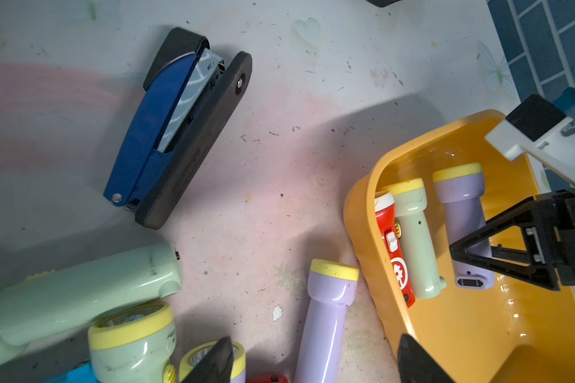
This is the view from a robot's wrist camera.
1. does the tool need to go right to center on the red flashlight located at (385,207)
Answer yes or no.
yes
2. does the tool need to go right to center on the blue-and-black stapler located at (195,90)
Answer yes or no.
no
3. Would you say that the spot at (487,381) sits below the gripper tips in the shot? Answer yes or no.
Yes.
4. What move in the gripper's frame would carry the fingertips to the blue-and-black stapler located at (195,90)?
Shift 97 millimeters left, 82 millimeters up and 145 millimeters forward.
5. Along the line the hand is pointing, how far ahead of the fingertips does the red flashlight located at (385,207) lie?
Around 132 millimeters forward.
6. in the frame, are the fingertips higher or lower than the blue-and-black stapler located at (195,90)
In the frame, the fingertips appear lower than the blue-and-black stapler located at (195,90).
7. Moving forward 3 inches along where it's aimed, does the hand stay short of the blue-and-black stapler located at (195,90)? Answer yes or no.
yes
